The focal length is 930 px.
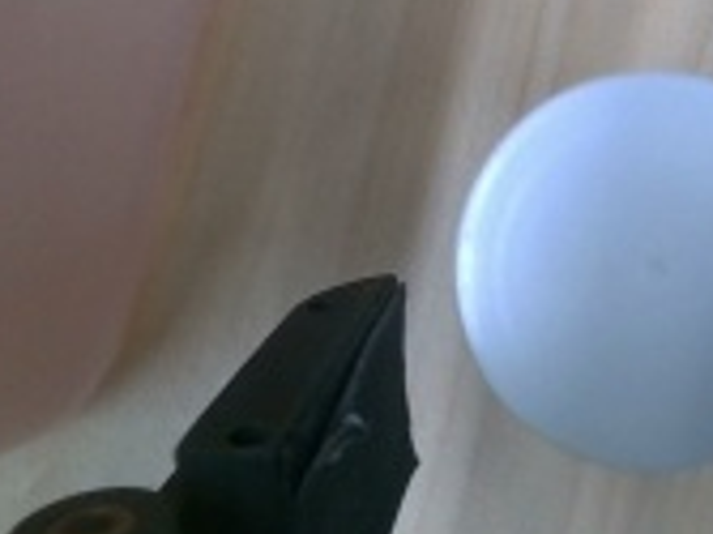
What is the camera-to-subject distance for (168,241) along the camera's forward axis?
0.155 m

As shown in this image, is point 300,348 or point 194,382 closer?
point 300,348

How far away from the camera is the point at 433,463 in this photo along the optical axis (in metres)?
0.148

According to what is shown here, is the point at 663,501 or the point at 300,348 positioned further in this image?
the point at 663,501

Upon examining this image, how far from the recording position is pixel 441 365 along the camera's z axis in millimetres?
147

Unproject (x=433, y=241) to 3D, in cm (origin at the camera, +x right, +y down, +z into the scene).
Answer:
(1.3, -0.4, 14.7)

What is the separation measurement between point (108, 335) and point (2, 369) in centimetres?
2.6

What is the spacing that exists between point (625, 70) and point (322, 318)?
0.242 feet

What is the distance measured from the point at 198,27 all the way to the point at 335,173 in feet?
0.095

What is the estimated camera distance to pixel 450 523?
148 millimetres

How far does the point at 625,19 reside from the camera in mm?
141

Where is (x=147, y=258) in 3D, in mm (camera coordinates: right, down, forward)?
(-31, -1, 155)

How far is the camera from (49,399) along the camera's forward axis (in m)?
0.137

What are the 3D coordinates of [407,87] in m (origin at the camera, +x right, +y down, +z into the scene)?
(0.009, -0.028, 0.148)

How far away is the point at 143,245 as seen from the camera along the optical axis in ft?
0.499

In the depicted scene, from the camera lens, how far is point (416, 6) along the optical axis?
147 millimetres

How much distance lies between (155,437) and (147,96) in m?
0.054

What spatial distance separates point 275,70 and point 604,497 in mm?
85

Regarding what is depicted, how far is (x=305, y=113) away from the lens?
0.495ft

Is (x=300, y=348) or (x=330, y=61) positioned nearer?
(x=300, y=348)
